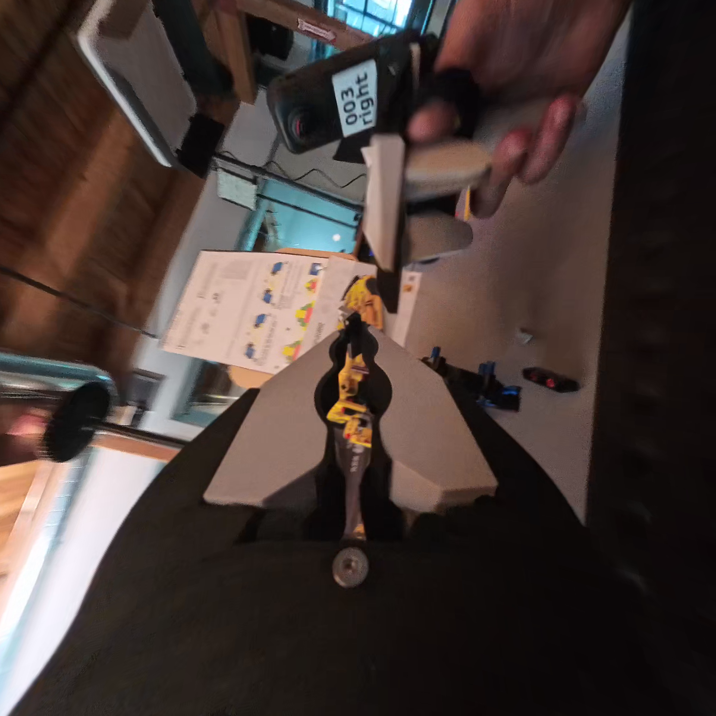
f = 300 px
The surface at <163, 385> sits 148.1 inches from the camera.
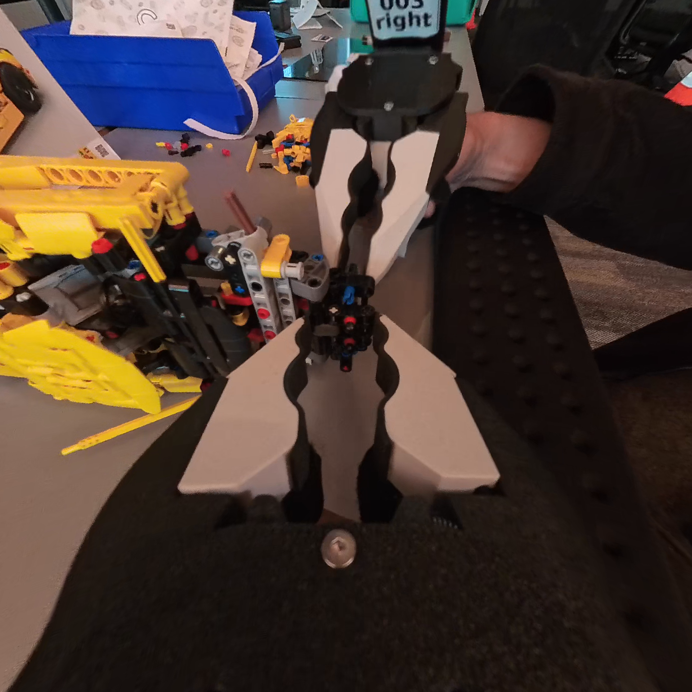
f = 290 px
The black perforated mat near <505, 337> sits 7.5 inches from the camera.
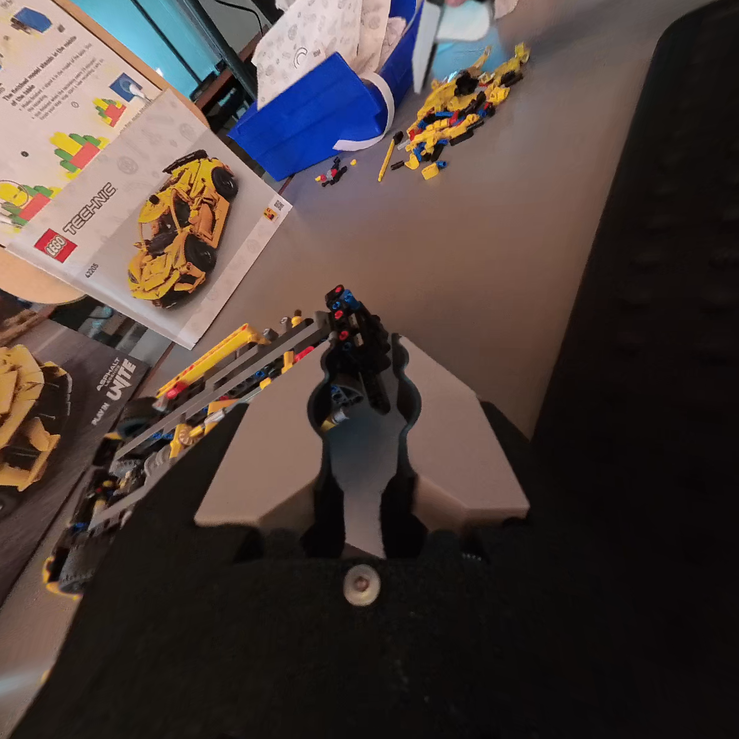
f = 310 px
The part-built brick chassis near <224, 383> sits 6.9 inches from the camera.
